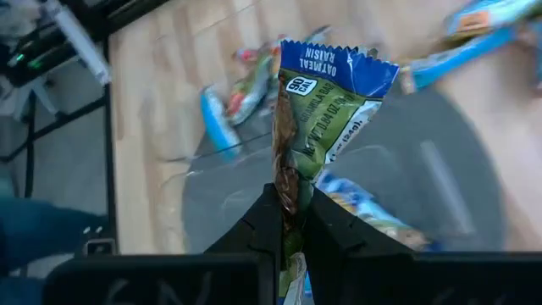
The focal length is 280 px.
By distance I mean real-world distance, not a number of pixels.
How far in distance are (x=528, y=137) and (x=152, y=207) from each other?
1.518 ft

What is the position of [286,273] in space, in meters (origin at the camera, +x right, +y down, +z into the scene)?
(0.005, 0.039, 0.087)

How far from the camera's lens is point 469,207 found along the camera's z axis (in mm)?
272

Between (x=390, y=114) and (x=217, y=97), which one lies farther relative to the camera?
(x=217, y=97)

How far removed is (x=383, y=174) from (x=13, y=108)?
2.718 m

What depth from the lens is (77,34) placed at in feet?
1.592

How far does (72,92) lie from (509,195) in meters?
2.326

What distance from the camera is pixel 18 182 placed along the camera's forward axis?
73.89 inches

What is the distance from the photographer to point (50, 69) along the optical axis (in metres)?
0.614

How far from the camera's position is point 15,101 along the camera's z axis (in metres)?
2.075

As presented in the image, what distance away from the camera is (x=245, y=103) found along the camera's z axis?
0.367 meters

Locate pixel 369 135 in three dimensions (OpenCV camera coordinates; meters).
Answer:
(0.117, -0.018, 0.323)

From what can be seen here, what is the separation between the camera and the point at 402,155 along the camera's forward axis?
30.5 centimetres

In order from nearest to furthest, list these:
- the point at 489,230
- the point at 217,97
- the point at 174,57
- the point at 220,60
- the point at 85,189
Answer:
the point at 489,230, the point at 217,97, the point at 220,60, the point at 174,57, the point at 85,189

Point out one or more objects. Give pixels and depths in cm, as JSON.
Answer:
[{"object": "blue-and-green granola bar", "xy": [326, 107], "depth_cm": 8.3}]

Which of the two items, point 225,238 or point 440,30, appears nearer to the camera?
point 225,238

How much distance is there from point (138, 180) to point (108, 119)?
144 mm

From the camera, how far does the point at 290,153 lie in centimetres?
8.7
